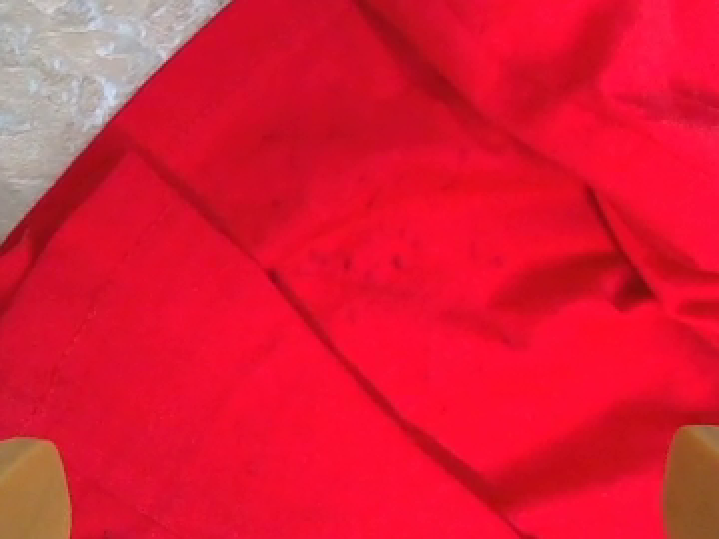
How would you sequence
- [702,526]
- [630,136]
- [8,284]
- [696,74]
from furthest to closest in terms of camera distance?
[696,74] > [630,136] > [8,284] > [702,526]

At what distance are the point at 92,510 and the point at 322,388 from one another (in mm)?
60

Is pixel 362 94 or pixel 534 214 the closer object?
pixel 362 94

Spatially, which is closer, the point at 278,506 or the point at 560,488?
the point at 278,506

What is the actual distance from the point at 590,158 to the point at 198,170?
4.15 inches

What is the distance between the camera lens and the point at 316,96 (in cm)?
19.4

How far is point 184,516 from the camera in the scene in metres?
0.187

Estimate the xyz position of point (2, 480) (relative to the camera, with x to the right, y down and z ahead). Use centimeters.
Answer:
(-3.7, 2.2, 8.2)

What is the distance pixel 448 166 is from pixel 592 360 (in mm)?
79

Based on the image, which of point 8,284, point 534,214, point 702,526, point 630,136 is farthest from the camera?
point 534,214

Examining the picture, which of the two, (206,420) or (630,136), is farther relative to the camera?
(630,136)

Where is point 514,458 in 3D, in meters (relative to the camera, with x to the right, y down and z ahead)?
(0.045, 0.054, 0.234)

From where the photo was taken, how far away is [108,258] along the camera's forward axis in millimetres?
171

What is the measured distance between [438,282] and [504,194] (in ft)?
0.106

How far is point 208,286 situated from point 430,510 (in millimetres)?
90

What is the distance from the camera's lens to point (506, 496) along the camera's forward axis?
0.235 meters

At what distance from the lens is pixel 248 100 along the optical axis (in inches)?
7.32

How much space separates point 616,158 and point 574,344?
59 mm

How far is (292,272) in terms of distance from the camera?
0.643ft

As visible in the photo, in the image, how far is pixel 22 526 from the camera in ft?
0.287

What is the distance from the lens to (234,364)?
188mm

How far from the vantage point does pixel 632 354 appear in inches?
9.77

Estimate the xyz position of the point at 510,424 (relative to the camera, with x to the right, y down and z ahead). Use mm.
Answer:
(44, 44, 232)
